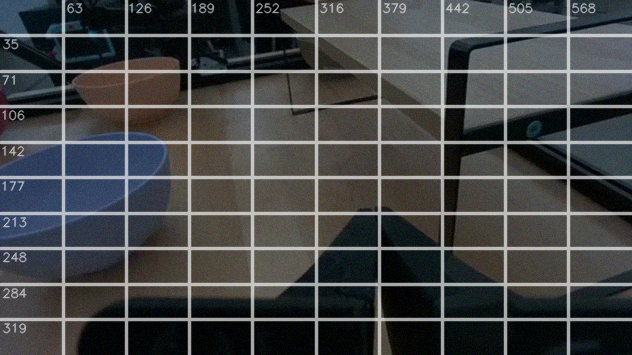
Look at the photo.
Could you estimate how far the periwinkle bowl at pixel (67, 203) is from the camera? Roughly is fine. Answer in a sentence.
The depth is 0.33 m.
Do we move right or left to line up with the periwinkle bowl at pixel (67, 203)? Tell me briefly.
Left, I think.
